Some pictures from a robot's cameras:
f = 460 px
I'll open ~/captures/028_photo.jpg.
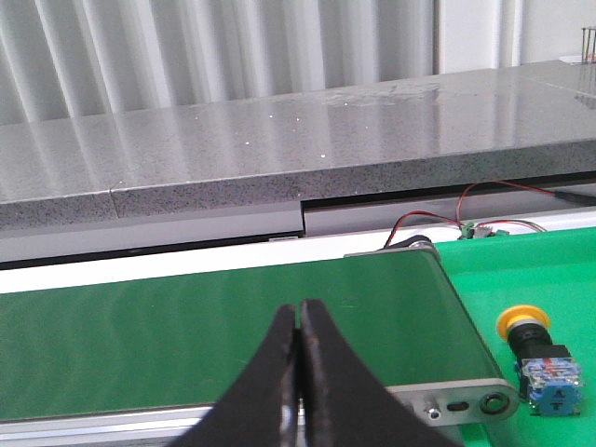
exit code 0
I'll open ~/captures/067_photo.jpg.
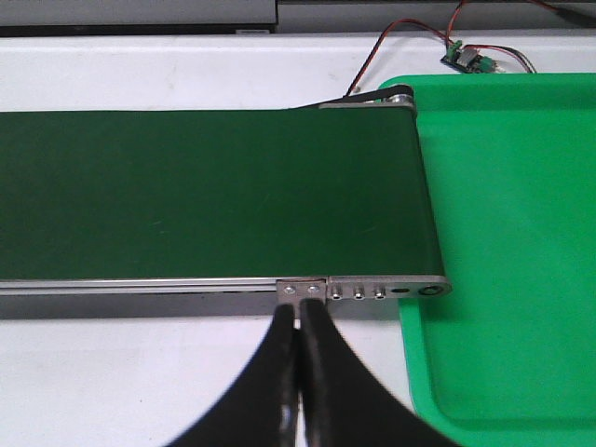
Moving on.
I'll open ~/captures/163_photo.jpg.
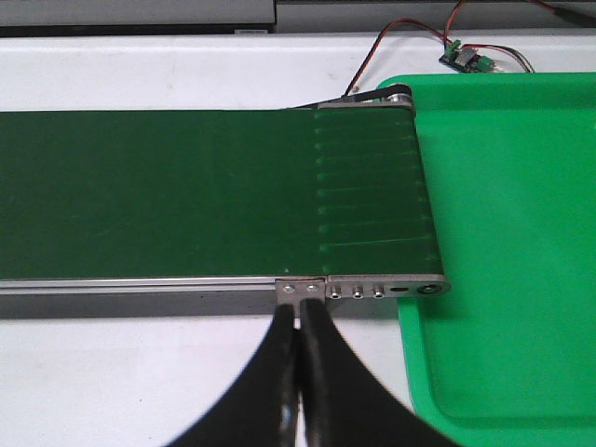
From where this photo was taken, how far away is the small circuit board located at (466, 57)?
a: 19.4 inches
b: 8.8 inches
a: 19.4 inches
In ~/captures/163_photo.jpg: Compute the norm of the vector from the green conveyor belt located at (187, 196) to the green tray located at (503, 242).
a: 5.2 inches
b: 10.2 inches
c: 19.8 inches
b: 10.2 inches
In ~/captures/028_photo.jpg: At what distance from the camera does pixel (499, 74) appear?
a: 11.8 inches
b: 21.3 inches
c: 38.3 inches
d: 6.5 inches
c: 38.3 inches
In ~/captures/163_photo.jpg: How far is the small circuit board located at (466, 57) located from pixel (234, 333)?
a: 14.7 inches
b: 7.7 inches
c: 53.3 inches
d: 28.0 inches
a: 14.7 inches
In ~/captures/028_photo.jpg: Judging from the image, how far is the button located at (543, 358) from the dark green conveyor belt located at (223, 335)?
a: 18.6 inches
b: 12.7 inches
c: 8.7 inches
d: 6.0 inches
c: 8.7 inches
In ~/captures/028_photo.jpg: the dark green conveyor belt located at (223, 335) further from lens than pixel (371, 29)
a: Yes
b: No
b: No
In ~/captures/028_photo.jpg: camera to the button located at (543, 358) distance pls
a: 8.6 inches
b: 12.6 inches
b: 12.6 inches
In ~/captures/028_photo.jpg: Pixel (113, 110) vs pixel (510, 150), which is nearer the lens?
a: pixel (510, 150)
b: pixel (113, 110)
a: pixel (510, 150)
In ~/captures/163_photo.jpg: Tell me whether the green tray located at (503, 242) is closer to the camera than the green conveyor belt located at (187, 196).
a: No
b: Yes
a: No
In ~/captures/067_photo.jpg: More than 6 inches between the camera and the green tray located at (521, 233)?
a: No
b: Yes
b: Yes
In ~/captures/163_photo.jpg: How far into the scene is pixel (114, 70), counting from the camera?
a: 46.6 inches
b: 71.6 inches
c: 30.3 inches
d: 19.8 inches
d: 19.8 inches
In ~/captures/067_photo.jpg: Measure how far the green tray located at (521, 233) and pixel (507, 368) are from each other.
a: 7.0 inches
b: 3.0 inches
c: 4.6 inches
c: 4.6 inches
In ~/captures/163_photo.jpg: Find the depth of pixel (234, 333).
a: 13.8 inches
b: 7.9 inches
a: 13.8 inches
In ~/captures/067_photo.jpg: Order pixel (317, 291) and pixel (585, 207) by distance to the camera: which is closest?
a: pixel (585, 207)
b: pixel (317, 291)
b: pixel (317, 291)
